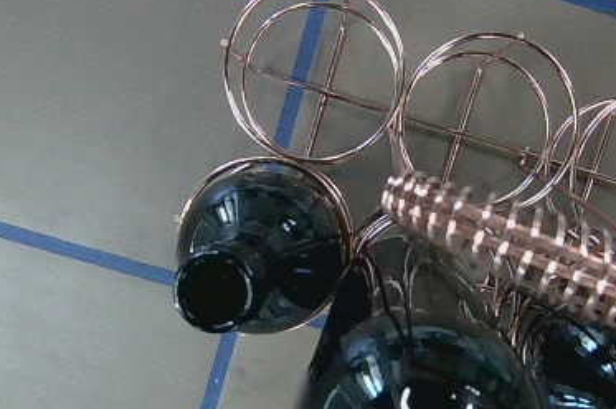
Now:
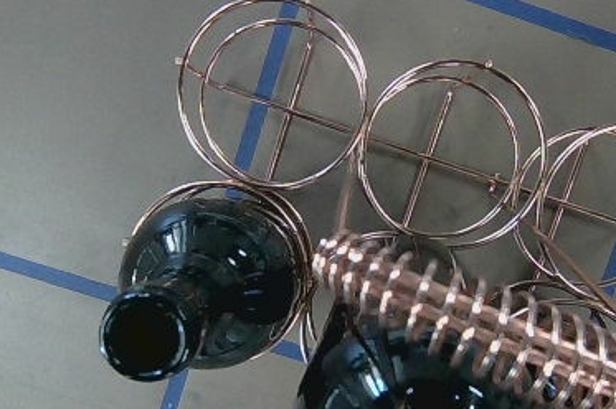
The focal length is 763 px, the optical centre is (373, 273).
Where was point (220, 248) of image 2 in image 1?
[272, 217]
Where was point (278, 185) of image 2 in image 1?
[321, 159]
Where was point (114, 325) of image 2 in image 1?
[187, 280]
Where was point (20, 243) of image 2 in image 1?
[70, 228]
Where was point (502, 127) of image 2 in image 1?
[532, 101]
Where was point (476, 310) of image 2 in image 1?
[534, 234]
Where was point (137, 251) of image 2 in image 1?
[193, 224]
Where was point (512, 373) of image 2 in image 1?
[568, 292]
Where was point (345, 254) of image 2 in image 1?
[412, 190]
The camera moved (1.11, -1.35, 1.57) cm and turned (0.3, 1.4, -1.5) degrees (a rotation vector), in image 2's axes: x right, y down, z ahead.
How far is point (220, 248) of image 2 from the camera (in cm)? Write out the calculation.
In image 1: (272, 217)
Lens distortion: small
Without the rotation = (272, 217) rotated by (-0.3, -1.4, 1.5) degrees = (254, 218)
Parallax in x = 254 - 220 = 34 px
Pixels from centre = 254 - 373 = -119 px
Depth = (focal length · move right - pixels from centre · move ahead) / parallax = (763 · 1.11 - (-119) · 1.57) / 34 = (846.93 - (-186.83)) / 34 = 1033.76 / 34 = 30.4 cm
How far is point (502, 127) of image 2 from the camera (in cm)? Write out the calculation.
In image 1: (532, 101)
Lens distortion: small
Without the rotation = (532, 101) rotated by (-0.3, -1.4, 1.5) degrees = (517, 110)
Parallax in y = 110 - 127 = -17 px
Pixels from centre = 110 - 273 = -163 px
Depth = (focal length · move down - pixels from centre · move ahead) / parallax = (763 · (-1.35) - (-163) · 1.57) / (-17) = (-1030.05 - (-255.91)) / (-17) = -774.14 / (-17) = 45.5 cm
